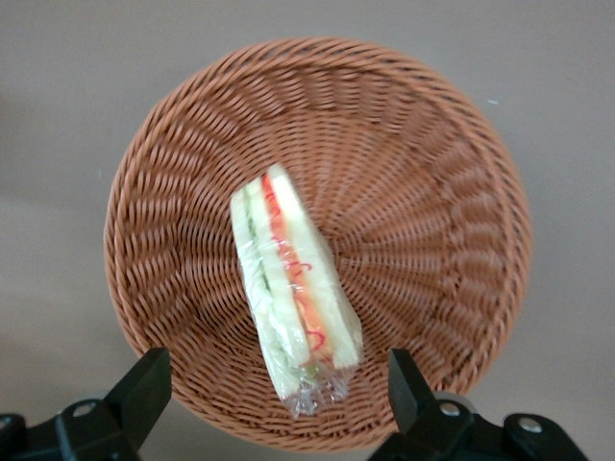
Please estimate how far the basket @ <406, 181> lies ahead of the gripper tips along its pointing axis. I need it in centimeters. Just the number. 13.3
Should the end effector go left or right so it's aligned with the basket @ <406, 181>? right
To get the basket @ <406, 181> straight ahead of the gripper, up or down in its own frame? up
